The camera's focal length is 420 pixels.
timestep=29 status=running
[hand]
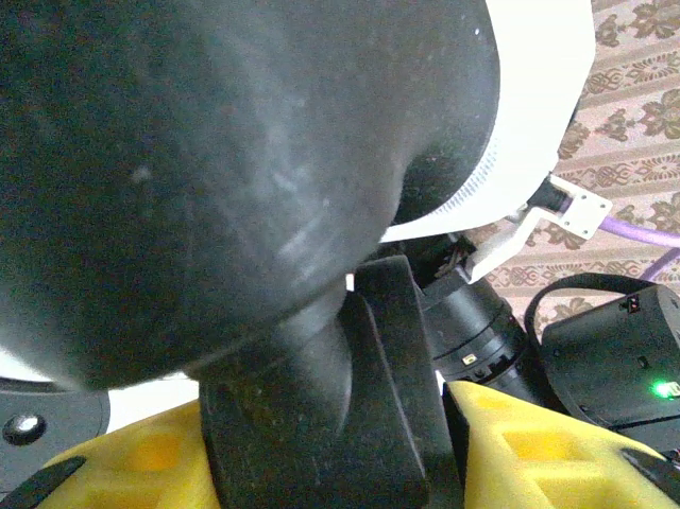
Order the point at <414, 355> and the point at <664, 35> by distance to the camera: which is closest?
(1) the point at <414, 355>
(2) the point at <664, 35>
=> (1)
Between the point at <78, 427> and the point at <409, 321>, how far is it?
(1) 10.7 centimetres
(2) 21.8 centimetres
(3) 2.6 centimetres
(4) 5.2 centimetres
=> (2)
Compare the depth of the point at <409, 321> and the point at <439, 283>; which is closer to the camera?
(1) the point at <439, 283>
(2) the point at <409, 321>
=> (2)
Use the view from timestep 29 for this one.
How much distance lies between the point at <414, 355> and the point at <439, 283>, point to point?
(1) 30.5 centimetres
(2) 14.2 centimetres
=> (2)
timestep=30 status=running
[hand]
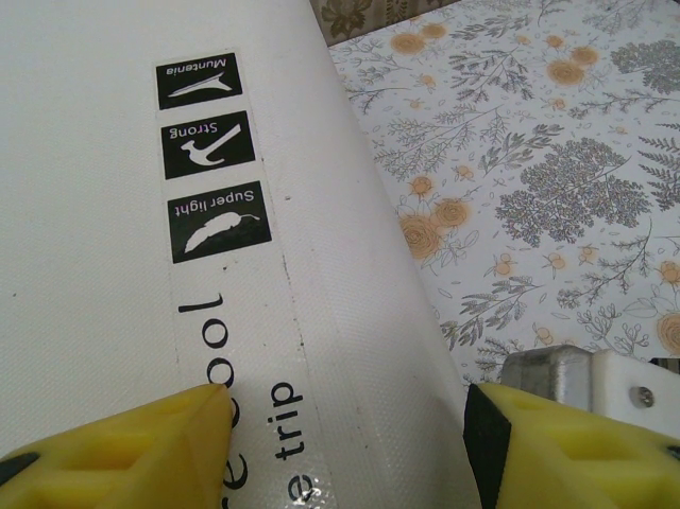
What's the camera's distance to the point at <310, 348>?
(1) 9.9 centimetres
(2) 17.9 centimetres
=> (1)
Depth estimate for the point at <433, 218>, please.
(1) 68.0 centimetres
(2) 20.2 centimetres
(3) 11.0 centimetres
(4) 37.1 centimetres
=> (4)
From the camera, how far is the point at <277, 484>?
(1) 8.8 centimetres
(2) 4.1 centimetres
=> (1)
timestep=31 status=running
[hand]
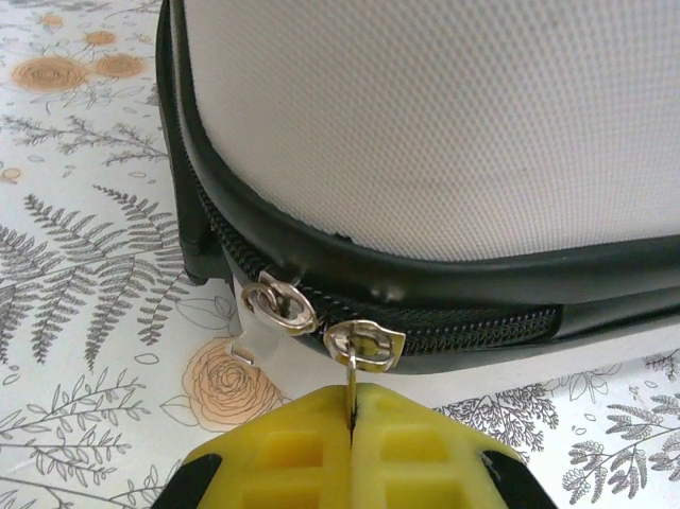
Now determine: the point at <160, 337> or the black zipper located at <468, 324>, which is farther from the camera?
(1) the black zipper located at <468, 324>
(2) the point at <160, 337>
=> (2)
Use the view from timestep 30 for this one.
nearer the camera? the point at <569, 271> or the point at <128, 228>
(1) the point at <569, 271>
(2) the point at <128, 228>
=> (2)
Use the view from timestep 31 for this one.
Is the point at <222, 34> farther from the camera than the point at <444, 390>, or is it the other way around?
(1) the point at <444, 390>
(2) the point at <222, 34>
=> (1)
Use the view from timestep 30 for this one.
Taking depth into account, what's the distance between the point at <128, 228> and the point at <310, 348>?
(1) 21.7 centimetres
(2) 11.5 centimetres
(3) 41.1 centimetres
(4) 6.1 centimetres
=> (4)
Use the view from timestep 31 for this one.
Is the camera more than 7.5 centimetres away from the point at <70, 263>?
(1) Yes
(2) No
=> (1)
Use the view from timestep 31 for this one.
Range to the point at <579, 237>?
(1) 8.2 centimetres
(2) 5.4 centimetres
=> (1)
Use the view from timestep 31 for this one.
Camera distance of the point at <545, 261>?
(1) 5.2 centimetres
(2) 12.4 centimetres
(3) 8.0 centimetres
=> (3)
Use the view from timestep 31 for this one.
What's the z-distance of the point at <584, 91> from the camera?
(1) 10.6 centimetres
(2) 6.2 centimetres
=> (2)
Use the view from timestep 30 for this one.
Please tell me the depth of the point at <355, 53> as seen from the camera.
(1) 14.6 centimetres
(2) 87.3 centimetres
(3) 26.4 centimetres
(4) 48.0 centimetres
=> (4)
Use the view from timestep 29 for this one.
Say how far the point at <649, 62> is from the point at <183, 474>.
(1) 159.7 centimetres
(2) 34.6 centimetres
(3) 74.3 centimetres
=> (3)
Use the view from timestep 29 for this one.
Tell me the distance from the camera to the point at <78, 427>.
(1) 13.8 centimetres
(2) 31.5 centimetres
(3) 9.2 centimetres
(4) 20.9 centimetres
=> (4)
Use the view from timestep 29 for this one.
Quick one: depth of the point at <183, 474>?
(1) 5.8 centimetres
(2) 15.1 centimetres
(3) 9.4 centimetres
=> (1)
